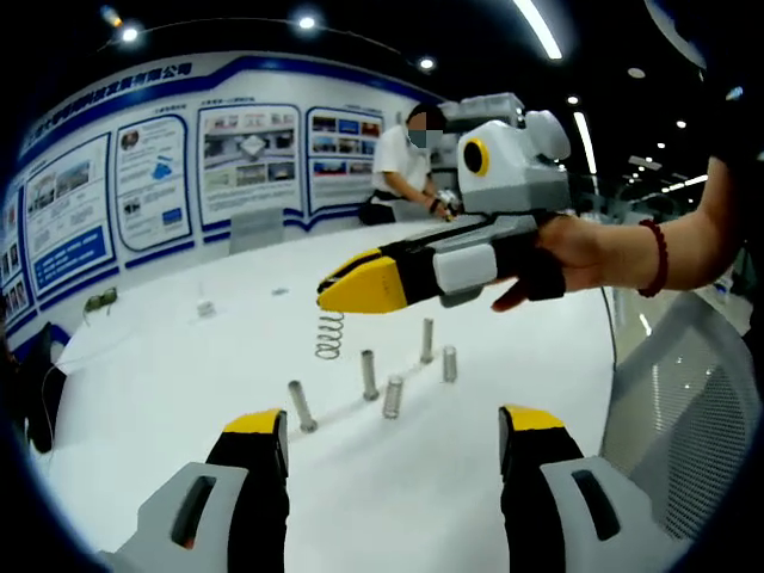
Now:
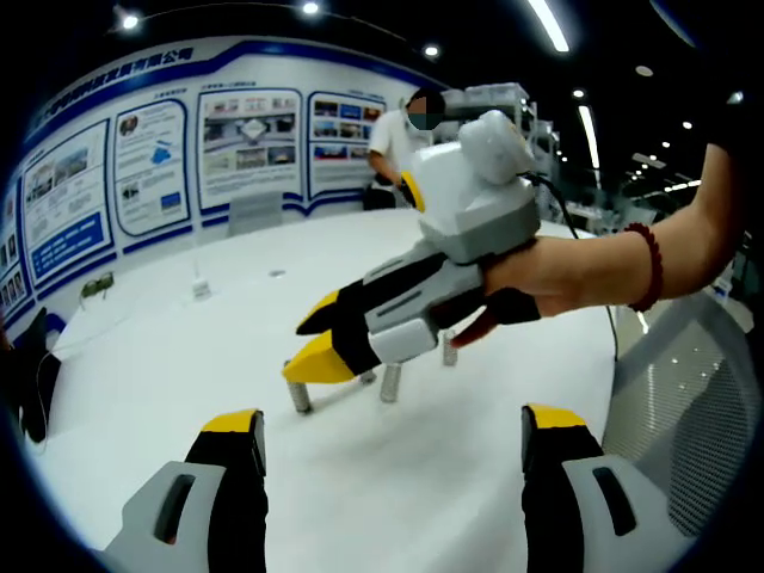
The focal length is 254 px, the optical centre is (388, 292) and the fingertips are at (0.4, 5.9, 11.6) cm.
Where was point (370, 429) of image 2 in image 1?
[374, 444]
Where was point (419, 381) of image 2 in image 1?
[421, 397]
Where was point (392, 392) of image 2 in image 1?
[395, 409]
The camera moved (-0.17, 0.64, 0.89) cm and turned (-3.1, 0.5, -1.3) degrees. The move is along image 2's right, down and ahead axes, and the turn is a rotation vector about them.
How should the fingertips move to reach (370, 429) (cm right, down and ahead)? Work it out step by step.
Match in image 1: (374, 444)
Lens distortion: too large to triangulate
Depth by eye ~ 19.3 cm
Right of the camera ~ -1.5 cm
Down from the camera ~ 11.6 cm
From the fingertips = (right, down, depth) - fingertips = (-1.5, 11.6, 19.3) - (0.4, 5.9, 11.6) = (-1.9, 5.7, 7.7) cm
Is that point where the fingertips would close? no
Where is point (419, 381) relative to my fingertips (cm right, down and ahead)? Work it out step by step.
Match in image 1: (421, 397)
Lens distortion: small
Corrected for the turn = (421, 397) rotated by (3.1, -0.5, 1.3) degrees = (416, 382)
Parallax in x = 416 - 419 = -3 px, too small to triangulate
Depth by eye ~ 24.6 cm
Right of the camera ~ 3.2 cm
Down from the camera ~ 9.1 cm
From the fingertips = (right, down, depth) - fingertips = (3.2, 9.1, 24.6) - (0.4, 5.9, 11.6) = (2.8, 3.2, 13.0) cm
Is that point where the fingertips would close? no
